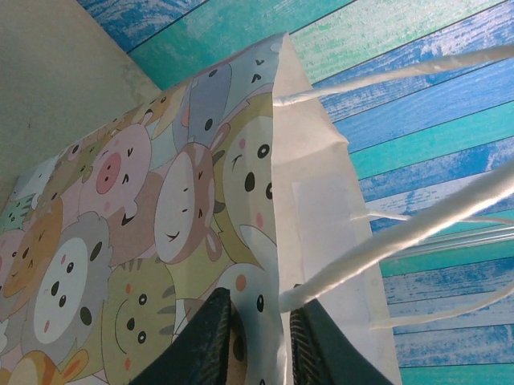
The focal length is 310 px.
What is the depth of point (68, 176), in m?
0.21
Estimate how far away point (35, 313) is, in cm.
16.1
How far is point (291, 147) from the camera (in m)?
0.23
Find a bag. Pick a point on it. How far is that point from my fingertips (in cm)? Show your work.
Where the fingertips would meet: pixel (260, 301), depth: about 9.5 cm
Bag: pixel (213, 188), depth: about 12.0 cm
Forward = object depth - fingertip depth = 12.0 - 9.5 = 2.5 cm
Right of the fingertips: about -1.8 cm
Down from the fingertips: about -3.5 cm
Distance = sqrt(forward^2 + right^2 + down^2) = sqrt(2.5^2 + (-1.8)^2 + (-3.5)^2) = 4.7 cm
